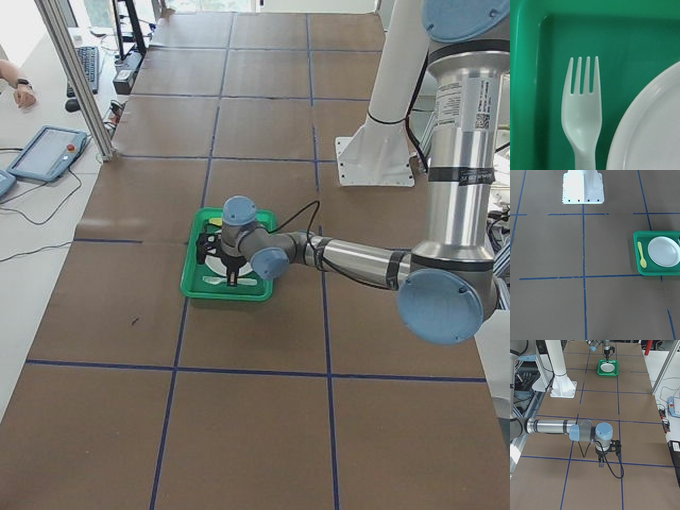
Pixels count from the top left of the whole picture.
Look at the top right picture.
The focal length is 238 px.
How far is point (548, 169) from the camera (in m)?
0.170
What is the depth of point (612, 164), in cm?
16.4
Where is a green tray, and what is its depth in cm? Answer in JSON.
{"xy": [514, 91], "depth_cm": 15.1}
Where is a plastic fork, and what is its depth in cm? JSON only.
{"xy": [581, 116], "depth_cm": 14.6}
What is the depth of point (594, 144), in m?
0.136
